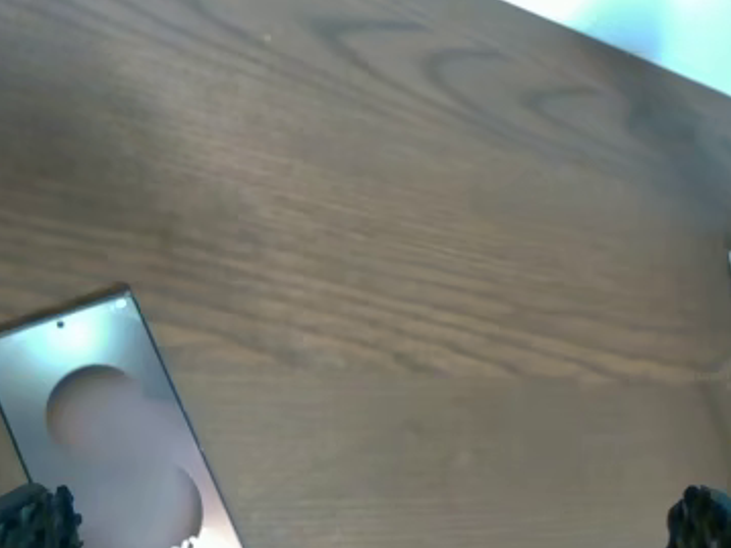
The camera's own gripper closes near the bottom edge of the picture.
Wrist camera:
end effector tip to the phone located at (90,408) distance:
10 inches
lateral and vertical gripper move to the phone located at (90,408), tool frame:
5 inches left, 5 inches down
